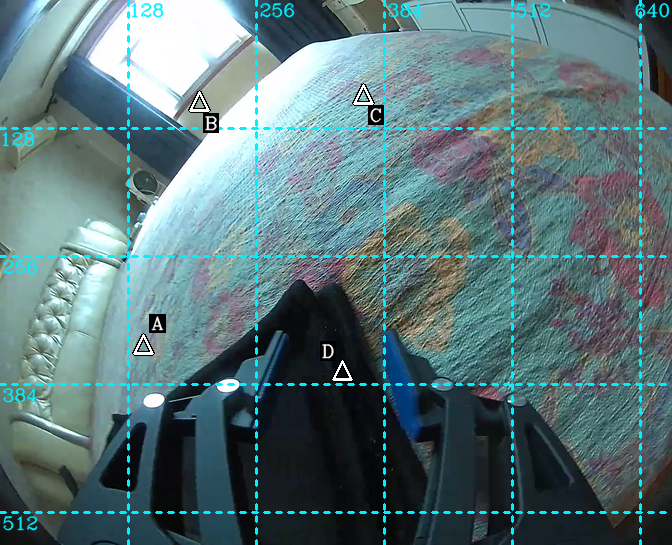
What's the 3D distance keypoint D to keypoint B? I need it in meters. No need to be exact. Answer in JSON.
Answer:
{"value_m": 3.30}
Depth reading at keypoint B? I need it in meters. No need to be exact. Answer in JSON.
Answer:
{"value_m": 2.25}
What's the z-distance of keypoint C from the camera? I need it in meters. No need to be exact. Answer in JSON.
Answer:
{"value_m": 0.27}
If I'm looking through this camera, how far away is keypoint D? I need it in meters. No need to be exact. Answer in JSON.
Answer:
{"value_m": 0.13}
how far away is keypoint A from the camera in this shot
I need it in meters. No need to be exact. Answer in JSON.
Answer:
{"value_m": 0.38}
